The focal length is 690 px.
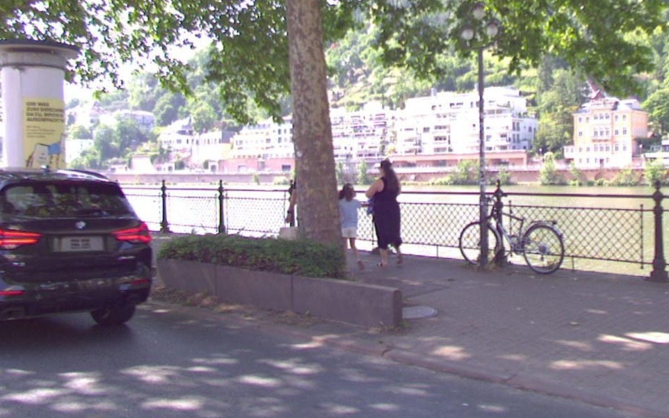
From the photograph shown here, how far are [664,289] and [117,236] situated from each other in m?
6.42

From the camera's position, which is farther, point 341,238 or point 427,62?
point 427,62

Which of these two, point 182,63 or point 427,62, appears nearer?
point 427,62

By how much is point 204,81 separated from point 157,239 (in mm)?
13422

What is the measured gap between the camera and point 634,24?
1146 cm

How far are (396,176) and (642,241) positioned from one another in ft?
12.1

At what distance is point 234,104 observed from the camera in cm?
1927

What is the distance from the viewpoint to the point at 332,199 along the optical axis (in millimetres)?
8943

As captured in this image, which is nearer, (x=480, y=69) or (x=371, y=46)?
(x=480, y=69)

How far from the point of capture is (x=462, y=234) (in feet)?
35.2

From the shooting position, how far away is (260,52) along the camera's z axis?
19619 mm

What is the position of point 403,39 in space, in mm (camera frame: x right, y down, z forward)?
(1382, -3269, 13553)

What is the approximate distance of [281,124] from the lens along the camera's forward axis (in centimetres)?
1919

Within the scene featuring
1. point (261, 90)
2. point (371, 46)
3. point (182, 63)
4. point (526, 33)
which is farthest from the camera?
point (182, 63)

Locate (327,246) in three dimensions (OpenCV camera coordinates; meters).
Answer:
(-0.06, 0.42, 8.12)

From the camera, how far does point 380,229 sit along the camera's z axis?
1078 cm

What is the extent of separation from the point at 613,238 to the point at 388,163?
3487mm

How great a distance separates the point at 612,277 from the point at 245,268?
4821 millimetres

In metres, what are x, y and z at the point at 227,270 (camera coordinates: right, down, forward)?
(-1.32, 0.74, 8.82)

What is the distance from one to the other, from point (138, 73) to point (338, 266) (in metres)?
16.0

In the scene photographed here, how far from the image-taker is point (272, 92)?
1927 cm

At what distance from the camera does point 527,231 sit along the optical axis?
1002 cm

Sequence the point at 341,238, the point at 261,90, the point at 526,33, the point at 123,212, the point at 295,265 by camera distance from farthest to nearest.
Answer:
the point at 261,90 → the point at 526,33 → the point at 341,238 → the point at 295,265 → the point at 123,212
